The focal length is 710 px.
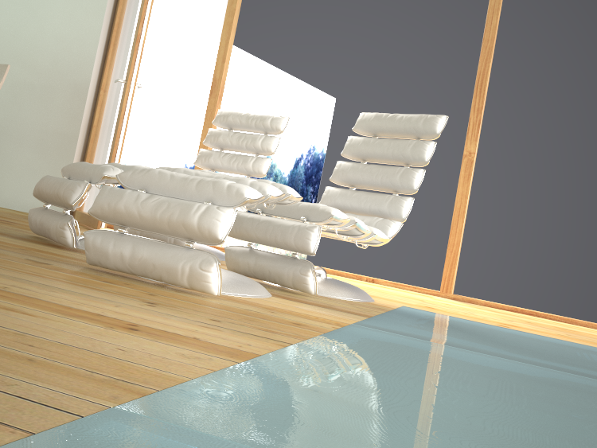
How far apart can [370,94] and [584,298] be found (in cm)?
189

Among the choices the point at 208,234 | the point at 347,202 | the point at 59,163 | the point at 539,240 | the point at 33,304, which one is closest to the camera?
the point at 33,304

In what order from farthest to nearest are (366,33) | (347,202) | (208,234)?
1. (366,33)
2. (347,202)
3. (208,234)

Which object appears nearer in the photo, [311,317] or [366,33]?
[311,317]

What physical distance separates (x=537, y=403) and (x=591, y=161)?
317cm

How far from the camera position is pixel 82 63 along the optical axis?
533cm

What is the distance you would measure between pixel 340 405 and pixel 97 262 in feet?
4.85

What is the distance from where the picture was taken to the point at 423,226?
15.2 feet

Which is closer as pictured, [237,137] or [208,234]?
[208,234]

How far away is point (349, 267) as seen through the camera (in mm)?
4780

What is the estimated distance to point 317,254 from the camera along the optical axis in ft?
15.9

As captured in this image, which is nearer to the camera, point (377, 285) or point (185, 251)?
point (185, 251)

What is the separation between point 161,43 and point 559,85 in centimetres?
2011

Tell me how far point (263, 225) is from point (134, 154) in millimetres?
20423

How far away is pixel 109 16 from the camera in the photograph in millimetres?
5359

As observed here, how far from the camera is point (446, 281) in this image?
4563mm

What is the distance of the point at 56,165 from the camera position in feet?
17.5

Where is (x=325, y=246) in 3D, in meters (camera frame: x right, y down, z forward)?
(0.18, 0.15, 4.84)

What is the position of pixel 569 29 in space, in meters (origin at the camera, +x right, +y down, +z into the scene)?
(1.74, -1.24, 4.44)

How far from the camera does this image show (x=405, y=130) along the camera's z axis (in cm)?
363

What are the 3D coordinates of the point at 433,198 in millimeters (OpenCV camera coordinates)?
(889, -168, 4640)

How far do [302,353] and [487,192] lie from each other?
10.4 feet

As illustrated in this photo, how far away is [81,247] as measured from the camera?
3213 mm
